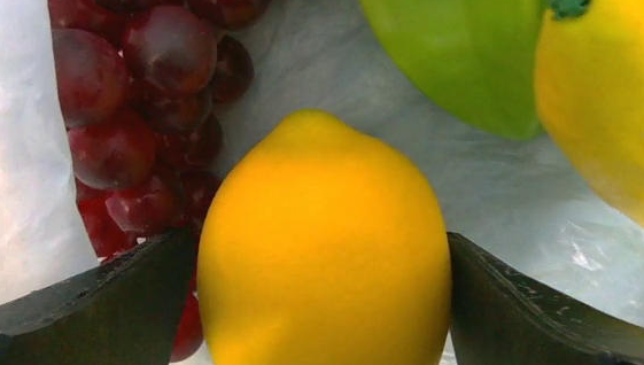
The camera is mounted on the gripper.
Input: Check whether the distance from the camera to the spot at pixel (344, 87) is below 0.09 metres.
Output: no
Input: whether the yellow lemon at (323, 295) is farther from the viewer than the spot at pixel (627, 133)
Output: yes
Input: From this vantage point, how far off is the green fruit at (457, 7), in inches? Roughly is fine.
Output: roughly 4 inches
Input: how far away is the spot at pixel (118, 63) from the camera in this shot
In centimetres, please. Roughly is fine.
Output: roughly 10 centimetres
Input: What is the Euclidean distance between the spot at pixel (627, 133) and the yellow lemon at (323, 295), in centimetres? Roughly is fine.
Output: roughly 7 centimetres
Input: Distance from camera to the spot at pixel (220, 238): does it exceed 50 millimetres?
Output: yes
